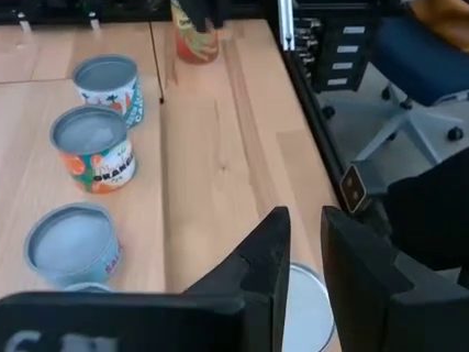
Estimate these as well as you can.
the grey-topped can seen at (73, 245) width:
7 cm
